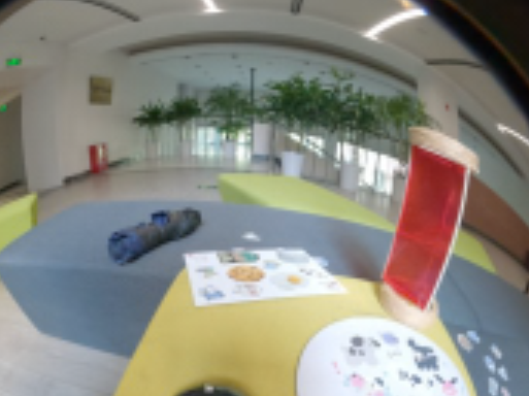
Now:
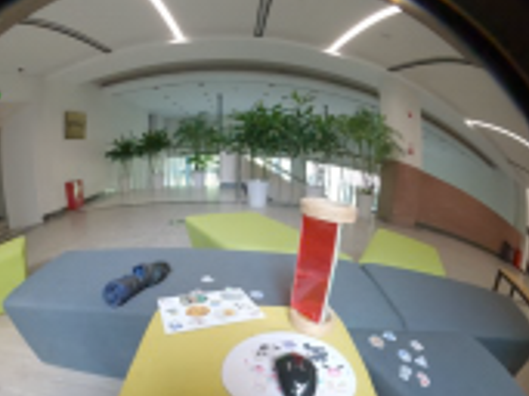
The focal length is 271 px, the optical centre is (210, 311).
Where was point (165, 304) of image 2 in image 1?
[195, 261]
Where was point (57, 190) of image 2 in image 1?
[80, 153]
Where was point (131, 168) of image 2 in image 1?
[159, 134]
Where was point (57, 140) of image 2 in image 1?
[81, 105]
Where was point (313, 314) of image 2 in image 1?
[420, 295]
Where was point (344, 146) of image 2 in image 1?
[383, 128]
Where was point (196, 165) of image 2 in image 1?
[227, 135]
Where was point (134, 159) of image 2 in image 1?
[162, 125]
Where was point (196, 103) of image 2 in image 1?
[228, 75]
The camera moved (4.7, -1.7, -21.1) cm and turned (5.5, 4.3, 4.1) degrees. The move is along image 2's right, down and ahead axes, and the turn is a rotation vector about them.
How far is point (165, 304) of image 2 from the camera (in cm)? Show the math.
Match in image 1: (195, 261)
Lens distortion: small
With the camera's turn undone = (195, 261) rotated by (-5.5, -4.3, -4.1) degrees = (172, 289)
Parallax in y = 289 − 304 = -15 px
Pixels from centre = 289 − 311 = -22 px
Depth = (focal length × move down − pixels from centre × move ahead) / parallax = (271 × (-1.7) − (-22) × (-21.1)) / (-15) = (-460.7 − 464.2) / (-15) = -924.9 / (-15) = 61.7 cm
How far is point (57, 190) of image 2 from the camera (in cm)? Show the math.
Match in image 1: (80, 153)
Lens distortion: too large to triangulate
Depth by eye ≈ 428.8 cm
